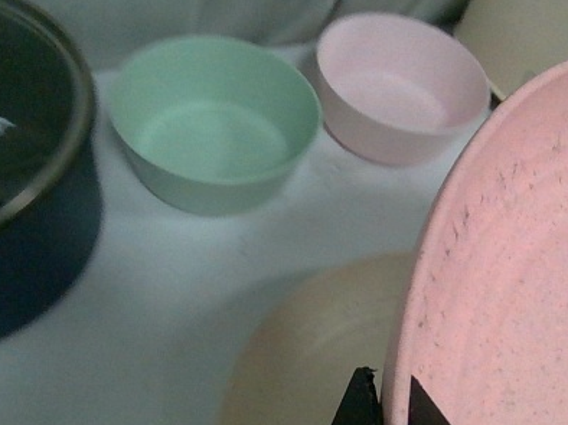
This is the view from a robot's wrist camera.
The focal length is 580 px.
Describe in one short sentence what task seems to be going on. The gripper seems to be holding a speckled pink dish to move or place it.
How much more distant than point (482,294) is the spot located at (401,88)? 0.309 m
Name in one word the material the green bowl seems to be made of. Plastic
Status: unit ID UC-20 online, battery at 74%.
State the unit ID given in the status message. The unit ID is UC-20.
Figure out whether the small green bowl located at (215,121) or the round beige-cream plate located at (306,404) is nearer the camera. the round beige-cream plate
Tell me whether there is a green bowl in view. Yes, there is a green bowl in view.
